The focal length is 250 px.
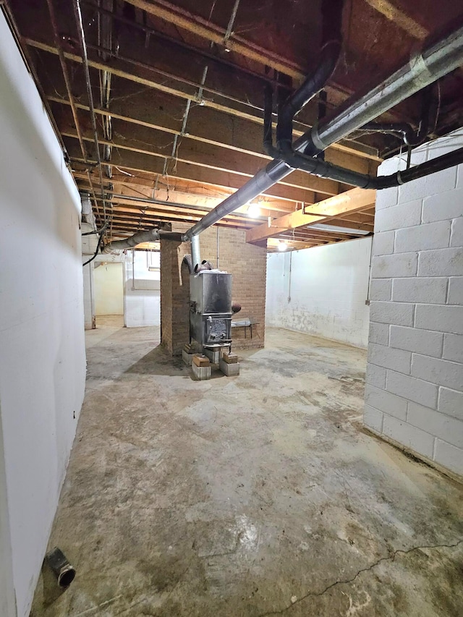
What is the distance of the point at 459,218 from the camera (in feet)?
5.48

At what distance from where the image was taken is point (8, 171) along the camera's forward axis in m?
0.93

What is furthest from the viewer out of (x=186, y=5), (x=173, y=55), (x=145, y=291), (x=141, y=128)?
(x=145, y=291)

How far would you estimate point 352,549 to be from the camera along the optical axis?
124cm

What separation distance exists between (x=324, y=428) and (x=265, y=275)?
3612mm

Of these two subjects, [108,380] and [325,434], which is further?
[108,380]

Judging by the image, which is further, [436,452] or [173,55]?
[436,452]

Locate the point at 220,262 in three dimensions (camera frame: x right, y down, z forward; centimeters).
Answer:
(-23, -92, 495)

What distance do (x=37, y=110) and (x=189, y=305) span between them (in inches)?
131

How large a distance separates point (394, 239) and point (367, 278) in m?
3.80

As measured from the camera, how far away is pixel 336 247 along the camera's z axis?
20.2 feet

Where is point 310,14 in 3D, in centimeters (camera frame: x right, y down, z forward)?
(39, -144, 120)

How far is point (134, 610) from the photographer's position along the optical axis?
3.25ft

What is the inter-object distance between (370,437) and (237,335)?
326 centimetres

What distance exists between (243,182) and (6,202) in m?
2.54

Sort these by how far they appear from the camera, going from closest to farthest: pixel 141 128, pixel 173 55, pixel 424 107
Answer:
pixel 173 55 → pixel 424 107 → pixel 141 128

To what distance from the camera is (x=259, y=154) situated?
2105 millimetres

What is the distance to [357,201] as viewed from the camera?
2.88 meters

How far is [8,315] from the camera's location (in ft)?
2.98

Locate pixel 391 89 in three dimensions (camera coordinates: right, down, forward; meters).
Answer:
(0.68, -0.94, 1.05)

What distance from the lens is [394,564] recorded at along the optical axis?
117 cm

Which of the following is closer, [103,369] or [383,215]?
[383,215]

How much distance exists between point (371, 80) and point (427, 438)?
2.31 m
